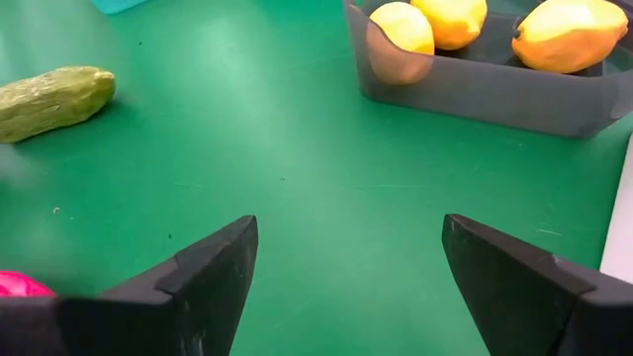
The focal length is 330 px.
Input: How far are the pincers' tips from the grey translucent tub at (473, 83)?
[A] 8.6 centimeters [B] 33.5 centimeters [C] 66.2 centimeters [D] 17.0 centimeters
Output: [D] 17.0 centimeters
